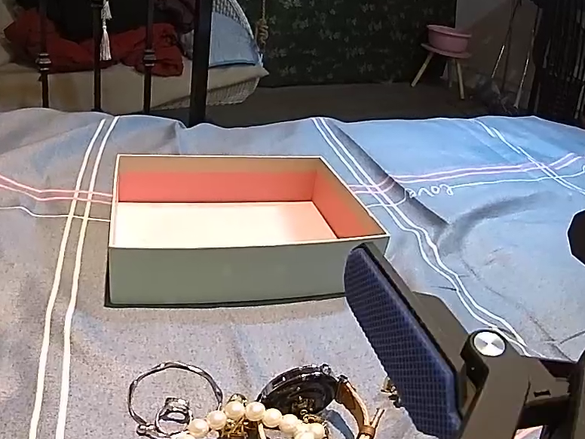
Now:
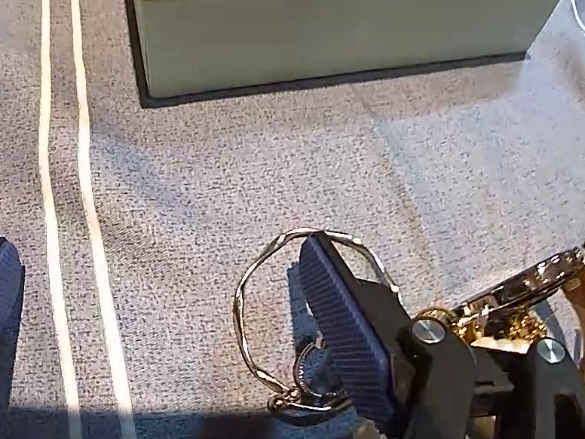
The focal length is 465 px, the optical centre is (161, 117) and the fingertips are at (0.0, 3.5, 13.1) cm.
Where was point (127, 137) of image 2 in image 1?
[92, 315]
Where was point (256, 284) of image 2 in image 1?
[143, 382]
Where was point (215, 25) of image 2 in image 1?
[143, 266]
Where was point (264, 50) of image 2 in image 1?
[171, 283]
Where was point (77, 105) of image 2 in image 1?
[70, 296]
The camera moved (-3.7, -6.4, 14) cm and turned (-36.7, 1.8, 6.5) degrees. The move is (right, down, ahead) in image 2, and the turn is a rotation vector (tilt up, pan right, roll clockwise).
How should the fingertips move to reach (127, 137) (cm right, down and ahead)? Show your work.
Same point in image 1: (92, 315)
Lens distortion: too large to triangulate
Depth ≈ 15.5 cm
Right of the camera = (x − centre x) × depth ÷ focal length = (127 − 161) × 15.5 ÷ 465 = -1.1 cm
Down from the camera = (y − centre y) × depth ÷ focal length = (137 − 117) × 15.5 ÷ 465 = 0.7 cm
From the fingertips = (right, down, depth) − fingertips = (-1.1, 0.7, 15.5) − (0.0, 3.5, 13.1) = (-1.1, -2.8, 2.4) cm
Is that point where the fingertips would close? no
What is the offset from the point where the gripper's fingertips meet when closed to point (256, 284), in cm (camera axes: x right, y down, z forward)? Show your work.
Same point in image 1: (143, 382)
Lens distortion: too large to triangulate
Depth ≈ 12.4 cm
Right of the camera ≈ 2.7 cm
Down from the camera ≈ 4.7 cm
From the fingertips = (right, down, depth) − fingertips = (2.7, 4.7, 12.4) − (0.0, 3.5, 13.1) = (2.7, 1.2, -0.7) cm
Is that point where the fingertips would close? maybe
